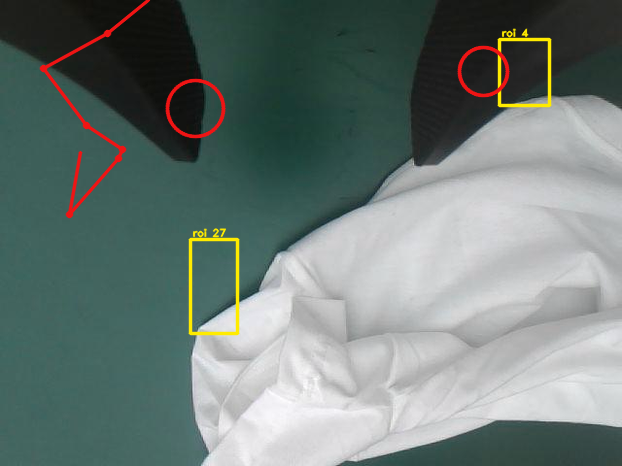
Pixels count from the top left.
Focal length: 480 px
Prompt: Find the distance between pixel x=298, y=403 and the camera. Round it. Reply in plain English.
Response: Its depth is about 25 centimetres.

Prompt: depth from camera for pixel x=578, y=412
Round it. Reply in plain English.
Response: That's 29 centimetres.

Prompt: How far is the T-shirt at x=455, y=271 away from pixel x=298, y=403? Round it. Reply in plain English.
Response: Estimated: 13 centimetres.

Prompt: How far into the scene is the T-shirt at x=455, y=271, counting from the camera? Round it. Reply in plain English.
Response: Roughly 30 centimetres from the viewpoint.

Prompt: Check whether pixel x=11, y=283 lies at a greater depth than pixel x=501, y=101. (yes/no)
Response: Yes.

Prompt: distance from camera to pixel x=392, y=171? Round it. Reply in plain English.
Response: Roughly 29 centimetres from the viewpoint.

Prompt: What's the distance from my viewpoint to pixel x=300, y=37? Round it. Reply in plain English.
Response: I'd say 27 centimetres.

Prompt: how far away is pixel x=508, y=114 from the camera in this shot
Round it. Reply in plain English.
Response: That's 28 centimetres.

